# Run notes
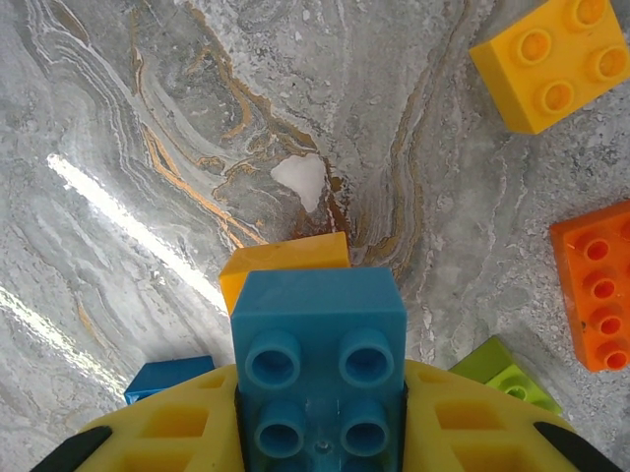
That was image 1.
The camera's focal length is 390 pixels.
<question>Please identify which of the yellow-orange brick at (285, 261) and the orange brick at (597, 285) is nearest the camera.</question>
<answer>the yellow-orange brick</answer>
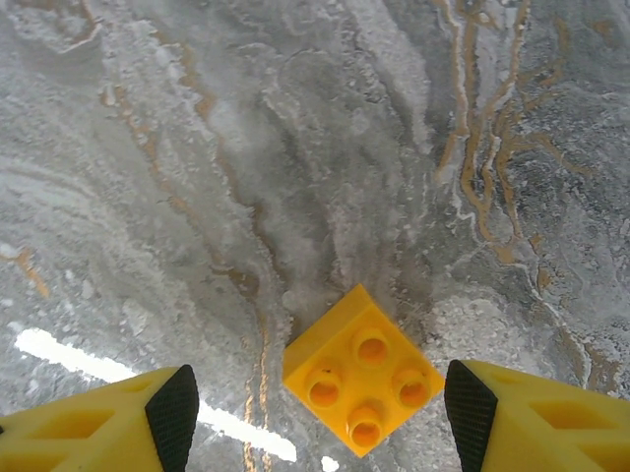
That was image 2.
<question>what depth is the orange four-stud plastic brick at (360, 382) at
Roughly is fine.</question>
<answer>10 centimeters</answer>
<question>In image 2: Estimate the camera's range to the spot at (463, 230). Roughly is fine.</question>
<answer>11 centimeters</answer>
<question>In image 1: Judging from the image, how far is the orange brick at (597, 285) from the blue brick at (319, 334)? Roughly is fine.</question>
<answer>12 centimeters</answer>
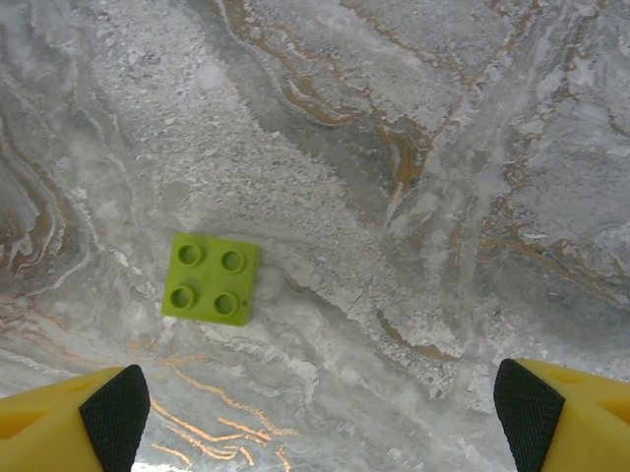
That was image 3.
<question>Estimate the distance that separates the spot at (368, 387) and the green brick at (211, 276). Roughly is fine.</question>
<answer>8 centimeters</answer>
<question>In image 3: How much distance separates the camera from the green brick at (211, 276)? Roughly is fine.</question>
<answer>14 centimeters</answer>
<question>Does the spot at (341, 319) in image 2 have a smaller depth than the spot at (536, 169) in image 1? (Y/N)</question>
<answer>Y</answer>
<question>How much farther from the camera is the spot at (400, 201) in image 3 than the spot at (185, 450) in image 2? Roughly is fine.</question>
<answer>8 centimeters</answer>
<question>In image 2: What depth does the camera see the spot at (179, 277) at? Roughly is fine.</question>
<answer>11 centimeters</answer>
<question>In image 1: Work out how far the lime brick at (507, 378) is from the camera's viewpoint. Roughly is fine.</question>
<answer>14 centimeters</answer>
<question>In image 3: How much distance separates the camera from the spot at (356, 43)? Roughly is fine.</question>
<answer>17 centimeters</answer>
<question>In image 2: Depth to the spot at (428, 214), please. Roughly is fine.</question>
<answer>11 centimeters</answer>
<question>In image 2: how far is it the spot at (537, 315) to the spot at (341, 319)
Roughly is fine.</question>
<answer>6 centimeters</answer>
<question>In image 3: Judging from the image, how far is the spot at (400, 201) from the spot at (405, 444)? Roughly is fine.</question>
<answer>10 centimeters</answer>
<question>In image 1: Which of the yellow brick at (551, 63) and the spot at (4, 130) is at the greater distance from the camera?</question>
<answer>the spot at (4, 130)</answer>
